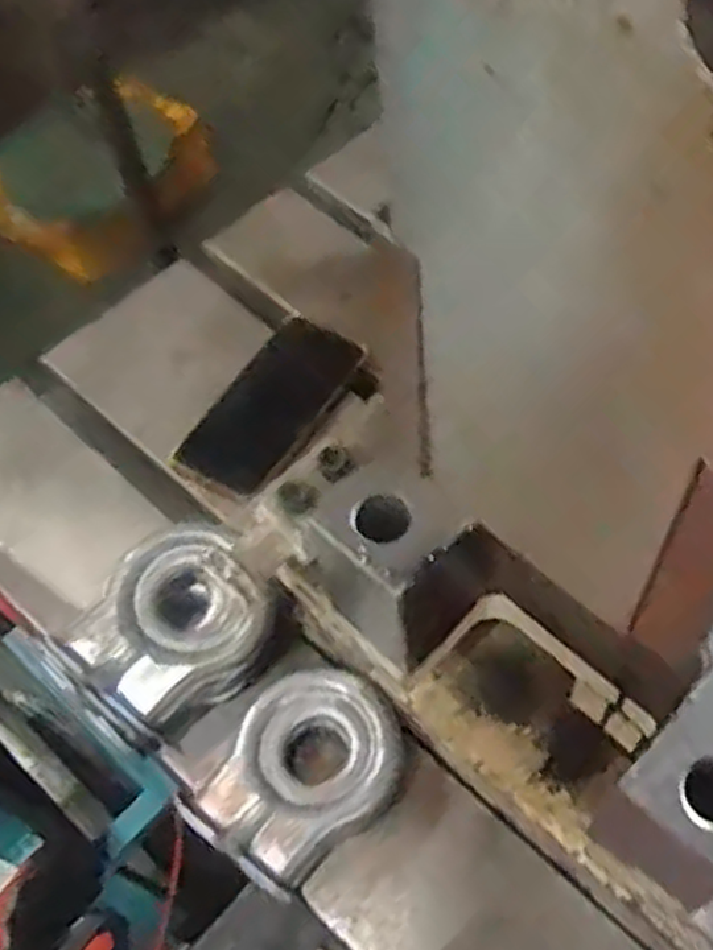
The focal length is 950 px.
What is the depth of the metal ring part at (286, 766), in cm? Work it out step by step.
Edges: (220, 849), (379, 691)
Actual size ≈ 13.7 cm
Apparent size = √((379 - 220)² + (849 - 691)²) = 224 px
Distance from the camera = focal length · actual size / apparent size = 950 · 13.7 / 224 = 58.1 cm
